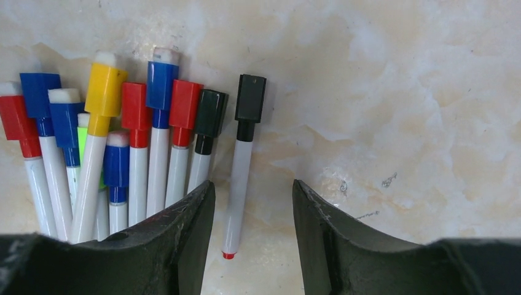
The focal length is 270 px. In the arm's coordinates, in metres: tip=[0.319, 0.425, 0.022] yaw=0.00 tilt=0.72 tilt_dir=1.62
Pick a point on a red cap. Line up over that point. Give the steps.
Red cap: pixel (187, 89)
Where the gripper would land: (253, 184)
Gap right in the image ≈ -0.033 m
Gap up in the image ≈ 0.052 m
Image right, in the arm's axes = (cos(yaw), sin(yaw)) = (cos(0.00), sin(0.00)) = (1.000, 0.000)
Image up, in the arm's axes = (-sin(yaw), cos(yaw)) = (0.000, 1.000)
Move = gap right * image right + gap up * image up = -0.033 * (1.000, 0.000) + 0.052 * (0.000, 1.000) = (-0.033, 0.052) m
New position = tip + move = (0.319, 0.425) + (-0.033, 0.052) = (0.286, 0.477) m
Length of the move = sqrt((-0.033)^2 + 0.052^2) = 0.062 m
Lined up to begin with (within 0.02 m)? 0.062 >= 0.02, so no
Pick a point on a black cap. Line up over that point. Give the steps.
Black cap: pixel (252, 83)
Where the gripper would land: (253, 184)
Gap right in the image ≈ -0.001 m
Gap up in the image ≈ 0.055 m
Image right, in the arm's axes = (cos(yaw), sin(yaw)) = (cos(0.00), sin(0.00)) = (1.000, 0.000)
Image up, in the arm's axes = (-sin(yaw), cos(yaw)) = (0.000, 1.000)
Move = gap right * image right + gap up * image up = -0.001 * (1.000, 0.000) + 0.055 * (0.000, 1.000) = (-0.001, 0.055) m
New position = tip + move = (0.319, 0.425) + (-0.001, 0.055) = (0.318, 0.480) m
Length of the move = sqrt((-0.001)^2 + 0.055^2) = 0.055 m
Lined up to begin with (within 0.02 m)? 0.055 >= 0.02, so no
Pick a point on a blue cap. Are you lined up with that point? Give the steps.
Blue cap: pixel (39, 82)
Where the gripper would land: (253, 184)
Gap right in the image ≈ -0.109 m
Gap up in the image ≈ 0.055 m
Image right, in the arm's axes = (cos(yaw), sin(yaw)) = (cos(0.00), sin(0.00)) = (1.000, 0.000)
Image up, in the arm's axes = (-sin(yaw), cos(yaw)) = (0.000, 1.000)
Move = gap right * image right + gap up * image up = -0.109 * (1.000, 0.000) + 0.055 * (0.000, 1.000) = (-0.109, 0.055) m
New position = tip + move = (0.319, 0.425) + (-0.109, 0.055) = (0.210, 0.480) m
Length of the move = sqrt((-0.109)^2 + 0.055^2) = 0.122 m
Lined up (within 0.02 m)? 0.122 >= 0.02, so no
